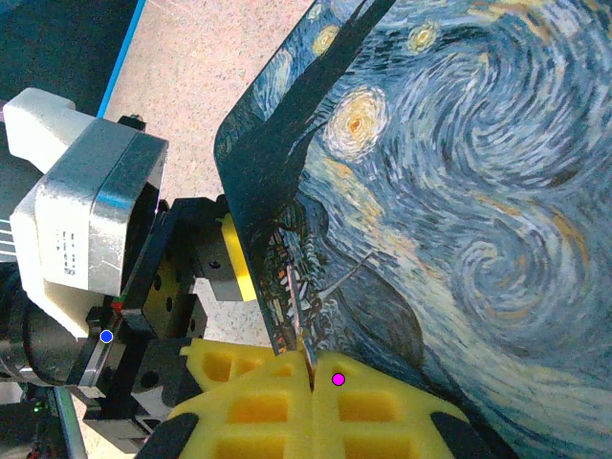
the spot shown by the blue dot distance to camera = 14.0 centimeters
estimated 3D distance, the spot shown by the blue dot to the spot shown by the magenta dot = 10.4 centimeters
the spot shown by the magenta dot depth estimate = 7.6 centimeters
